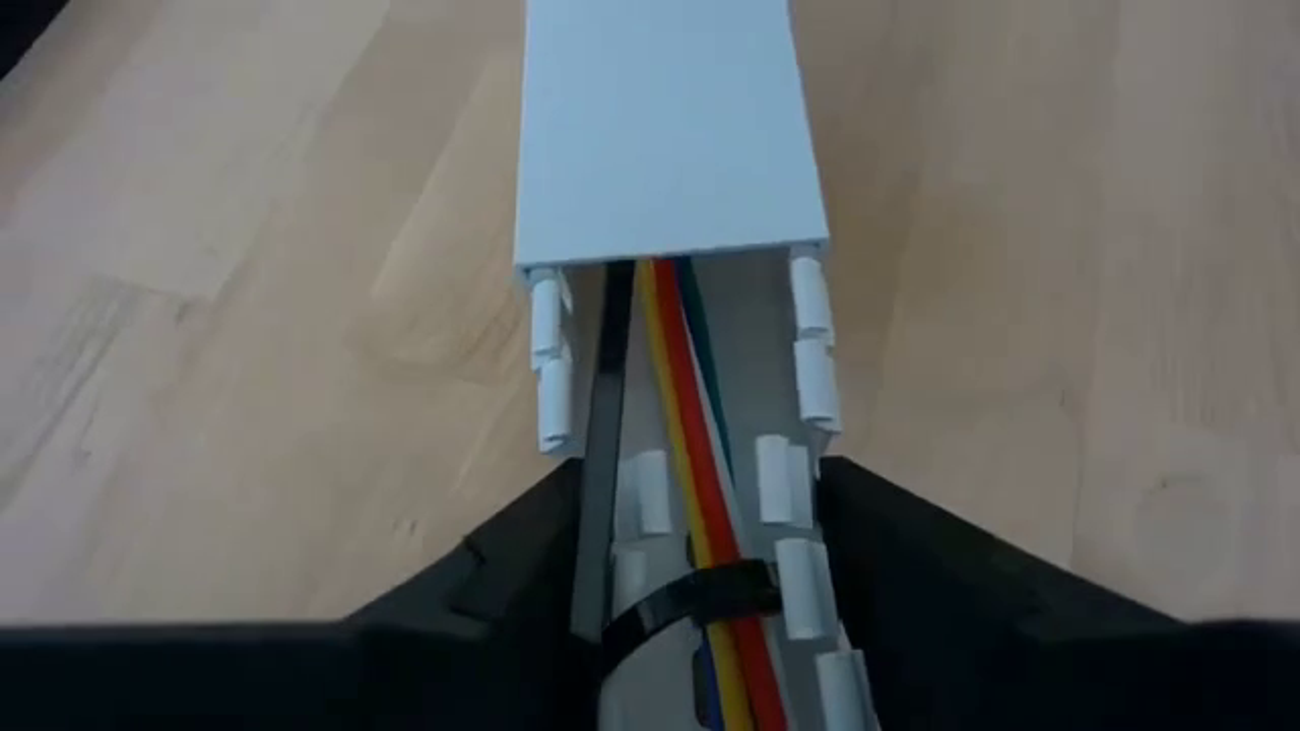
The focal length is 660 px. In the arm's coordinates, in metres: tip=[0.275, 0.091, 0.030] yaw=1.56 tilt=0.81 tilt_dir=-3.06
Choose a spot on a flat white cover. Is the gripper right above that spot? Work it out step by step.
Flat white cover: at (671, 122)
Where the gripper would land: (715, 486)
Offset right in the picture ≈ -0.004 m
Offset up in the picture ≈ 0.047 m
Picture right, in the arm's axes = (cos(yaw), sin(yaw)) = (cos(1.56), sin(1.56)) = (0.011, 1.000)
Picture up, in the arm's axes = (-sin(yaw), cos(yaw)) = (-1.000, 0.011)
Move = offset right × picture right + offset up × picture up = -0.004 × (0.011, 1.000) + 0.047 × (-1.000, 0.011) = (-0.047, -0.003) m
New position = tip + move = (0.275, 0.091) + (-0.047, -0.003) = (0.228, 0.088) m
Length of the move = √((-0.047)² + (-0.003)²) = 0.047 m
Lined up (within 0.02 m)? 0.047 ≥ 0.02, so no
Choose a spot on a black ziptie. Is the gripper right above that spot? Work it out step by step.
Black ziptie: at (691, 595)
Where the gripper would land: (715, 486)
Offset right in the picture ≈ -0.004 m
Offset up in the picture ≈ -0.020 m
Picture right, in the arm's axes = (cos(yaw), sin(yaw)) = (cos(1.56), sin(1.56)) = (0.011, 1.000)
Picture up, in the arm's axes = (-sin(yaw), cos(yaw)) = (-1.000, 0.011)
Move = offset right × picture right + offset up × picture up = -0.004 × (0.011, 1.000) + (-0.020) × (-1.000, 0.011) = (0.020, -0.004) m
New position = tip + move = (0.275, 0.091) + (0.020, -0.004) = (0.295, 0.087) m
Length of the move = √(0.020² + (-0.004)²) = 0.02040 m
Lined up (within 0.02 m)? 0.02040 ≥ 0.02, so no
